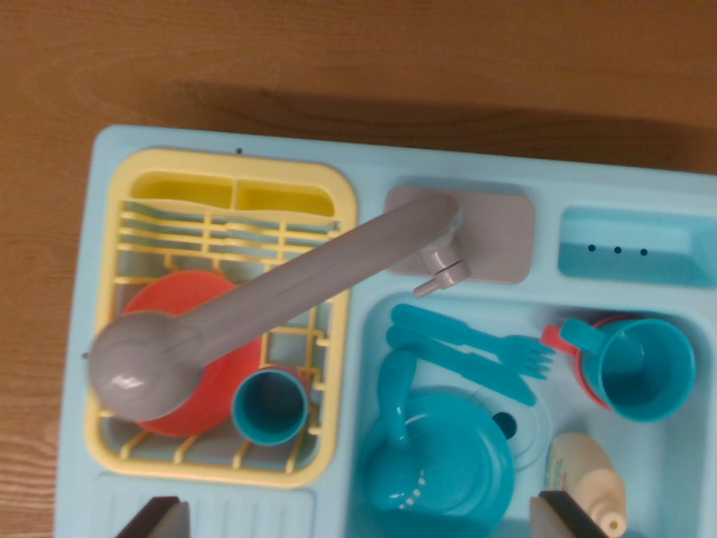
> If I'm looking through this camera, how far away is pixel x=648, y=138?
Maybe 0.487 m.
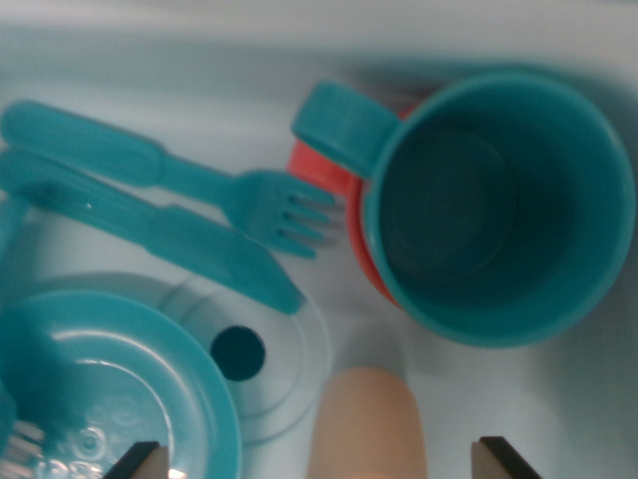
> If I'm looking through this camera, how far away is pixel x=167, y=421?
Maybe 0.194 m.
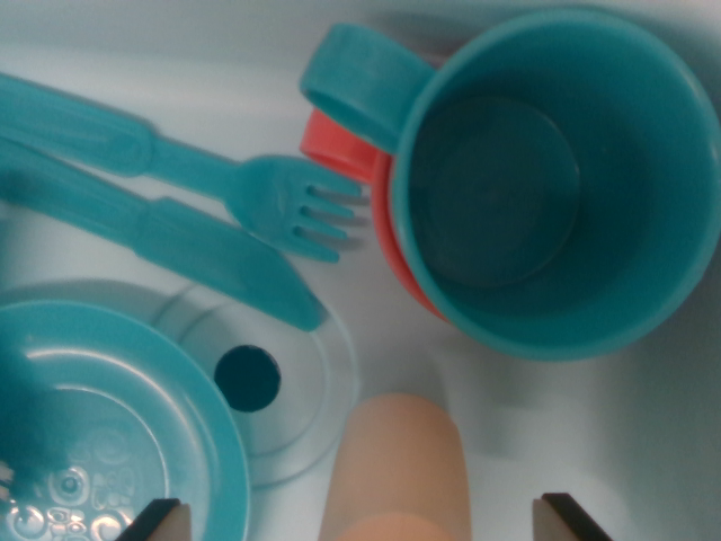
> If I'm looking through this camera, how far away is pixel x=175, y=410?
Maybe 0.179 m.
